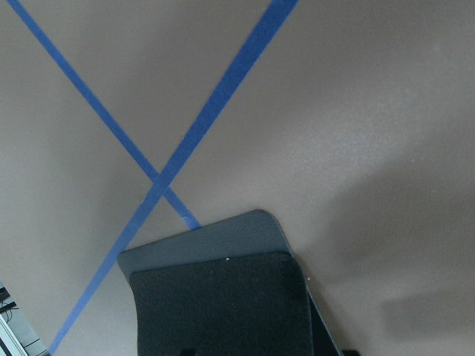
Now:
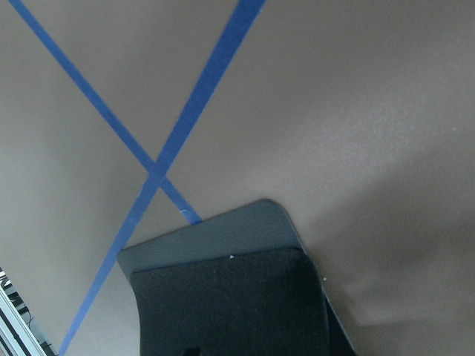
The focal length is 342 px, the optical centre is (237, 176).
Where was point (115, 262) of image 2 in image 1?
[115, 263]
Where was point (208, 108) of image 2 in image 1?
[212, 130]
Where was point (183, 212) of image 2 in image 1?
[184, 219]
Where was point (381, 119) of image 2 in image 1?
[357, 149]
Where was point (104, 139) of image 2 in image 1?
[110, 150]
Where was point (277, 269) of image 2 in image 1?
[268, 270]
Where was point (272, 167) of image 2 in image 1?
[266, 183]
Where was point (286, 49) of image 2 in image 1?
[281, 87]
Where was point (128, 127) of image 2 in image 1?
[135, 142]
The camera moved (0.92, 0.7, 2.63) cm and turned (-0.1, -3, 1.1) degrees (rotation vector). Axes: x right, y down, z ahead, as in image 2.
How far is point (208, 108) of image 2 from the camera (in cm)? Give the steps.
Same point in image 1: (212, 130)
Lens distortion: small
Corrected for the turn = (212, 130) rotated by (0.1, 3, -1.1) degrees = (229, 130)
Parallax in y = 130 − 108 = 22 px
Pixels from centre = 130 − 176 = -46 px
Depth = (focal length × move down − pixels from centre × move ahead) / parallax = (342 × 0.7 − (-46) × 2.63) / 22 = (239.4 − (-120.98)) / 22 = 360.38 / 22 = 16.4 cm
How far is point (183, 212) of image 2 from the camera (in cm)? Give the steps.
Same point in image 1: (184, 219)
Lens distortion: small
Corrected for the turn = (184, 219) rotated by (0.1, 3, -1.1) degrees = (203, 219)
Parallax in x = 203 − 183 = 20 px
Pixels from centre = 203 − 237 = -34 px
Depth = (focal length × move right − pixels from centre × move ahead) / parallax = (342 × 0.92 − (-34) × 2.63) / 20 = (314.64 − (-89.42)) / 20 = 404.06 / 20 = 20.2 cm
